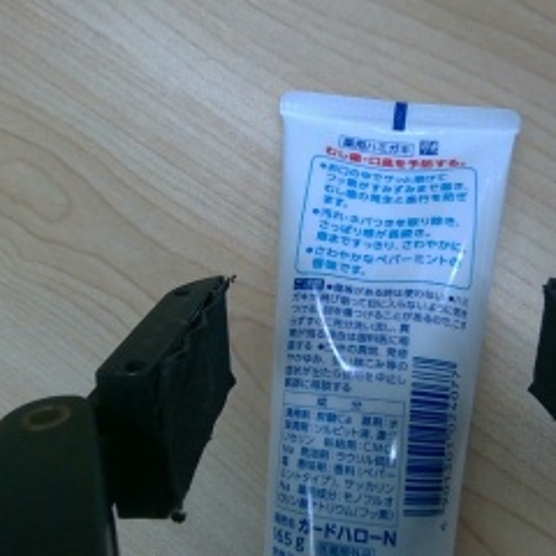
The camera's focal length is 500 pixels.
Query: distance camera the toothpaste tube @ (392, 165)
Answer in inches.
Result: 5.0in
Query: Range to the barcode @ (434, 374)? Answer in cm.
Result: 11.2cm
